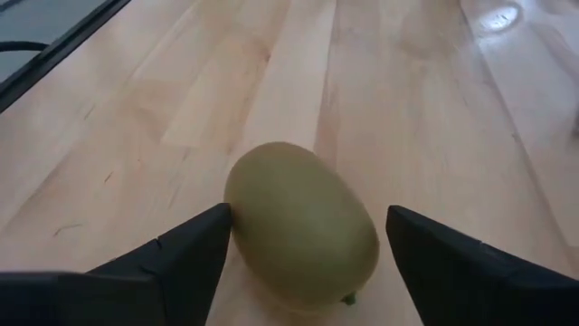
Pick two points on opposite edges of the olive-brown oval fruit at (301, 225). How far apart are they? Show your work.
Actual span ≈ 4.7 cm
Edges: (249, 268), (349, 188)
Apparent span = sqrt((349 - 249)^2 + (268 - 188)^2) = 128 px
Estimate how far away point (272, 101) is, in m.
0.20
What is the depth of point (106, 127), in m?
0.18
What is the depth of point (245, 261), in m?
0.11
